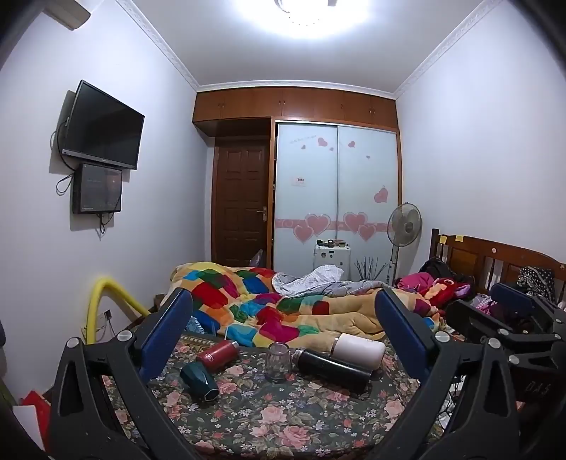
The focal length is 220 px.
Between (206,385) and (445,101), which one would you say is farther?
(445,101)

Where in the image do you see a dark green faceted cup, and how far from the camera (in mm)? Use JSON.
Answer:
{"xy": [199, 380], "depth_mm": 364}

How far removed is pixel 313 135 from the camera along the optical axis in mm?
2330

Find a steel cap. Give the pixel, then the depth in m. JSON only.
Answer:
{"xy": [218, 355], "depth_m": 0.480}

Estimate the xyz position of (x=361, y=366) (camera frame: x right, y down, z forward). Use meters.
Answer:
(0.186, 0.332, 0.422)

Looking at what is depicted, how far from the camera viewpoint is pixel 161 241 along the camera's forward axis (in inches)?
73.57

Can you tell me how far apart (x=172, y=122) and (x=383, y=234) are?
2.648m

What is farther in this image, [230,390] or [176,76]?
[176,76]

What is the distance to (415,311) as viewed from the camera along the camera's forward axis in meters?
0.803

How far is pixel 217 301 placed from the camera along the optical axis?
0.922m

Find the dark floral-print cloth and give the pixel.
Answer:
[283, 418]

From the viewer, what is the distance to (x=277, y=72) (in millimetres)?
2017

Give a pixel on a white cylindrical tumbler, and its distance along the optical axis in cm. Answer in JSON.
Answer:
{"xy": [359, 350], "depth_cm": 46.7}

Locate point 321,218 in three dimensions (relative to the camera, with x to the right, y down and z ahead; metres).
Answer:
(0.424, -0.110, 2.400)

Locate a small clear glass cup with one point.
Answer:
[278,362]

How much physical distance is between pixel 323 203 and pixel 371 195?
576 millimetres

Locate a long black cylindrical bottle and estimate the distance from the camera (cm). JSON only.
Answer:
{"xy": [334, 368], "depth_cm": 43.0}

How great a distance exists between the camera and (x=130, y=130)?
3.780 feet

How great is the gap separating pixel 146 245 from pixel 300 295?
138.4 centimetres

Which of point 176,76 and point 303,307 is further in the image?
point 176,76

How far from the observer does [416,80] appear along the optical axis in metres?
1.628

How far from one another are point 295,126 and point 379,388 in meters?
2.505

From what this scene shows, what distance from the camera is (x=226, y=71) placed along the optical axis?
6.421ft
